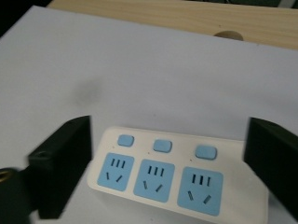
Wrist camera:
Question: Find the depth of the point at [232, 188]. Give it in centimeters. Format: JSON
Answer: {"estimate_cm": 16.2}

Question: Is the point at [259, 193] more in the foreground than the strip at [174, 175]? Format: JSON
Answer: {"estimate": true}

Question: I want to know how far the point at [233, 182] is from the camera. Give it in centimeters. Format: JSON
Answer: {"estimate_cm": 16.3}

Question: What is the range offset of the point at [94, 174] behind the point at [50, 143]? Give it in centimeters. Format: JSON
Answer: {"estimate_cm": 13.6}

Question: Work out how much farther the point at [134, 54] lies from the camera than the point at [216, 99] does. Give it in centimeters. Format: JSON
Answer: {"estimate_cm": 8.6}

